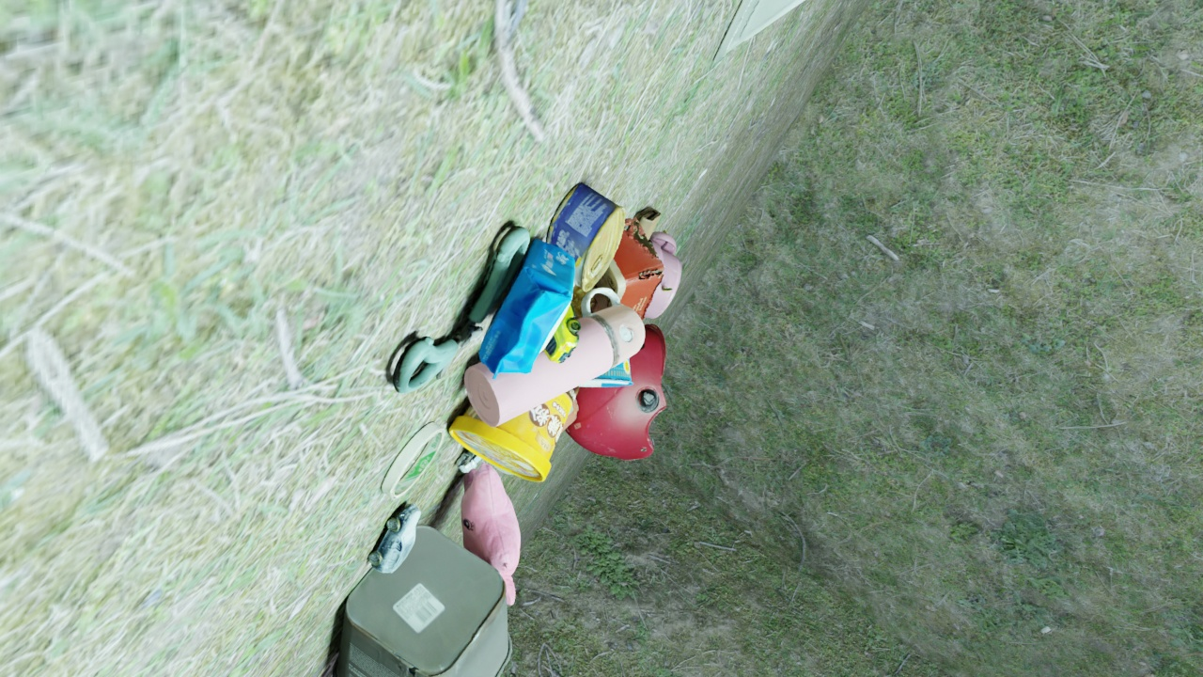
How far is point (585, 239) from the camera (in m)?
0.847
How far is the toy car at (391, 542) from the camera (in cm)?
97.6
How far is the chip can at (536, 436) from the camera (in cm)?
129.7
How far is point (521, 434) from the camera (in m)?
0.905
